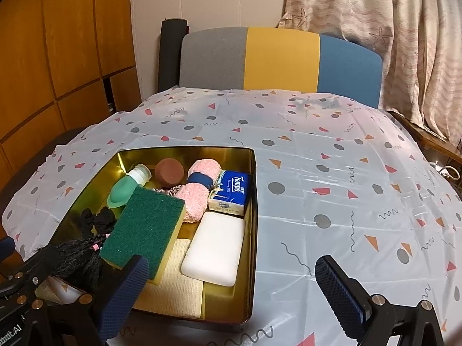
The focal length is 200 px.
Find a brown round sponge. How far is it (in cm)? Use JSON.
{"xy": [168, 172], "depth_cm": 29.4}
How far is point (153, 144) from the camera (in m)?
0.455
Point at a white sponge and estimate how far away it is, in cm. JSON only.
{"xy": [212, 258], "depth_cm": 20.7}
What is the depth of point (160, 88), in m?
1.098
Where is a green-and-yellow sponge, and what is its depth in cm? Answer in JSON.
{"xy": [147, 229], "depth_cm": 20.2}
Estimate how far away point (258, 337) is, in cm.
17.1
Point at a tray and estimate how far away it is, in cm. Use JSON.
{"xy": [224, 305], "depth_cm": 19.6}
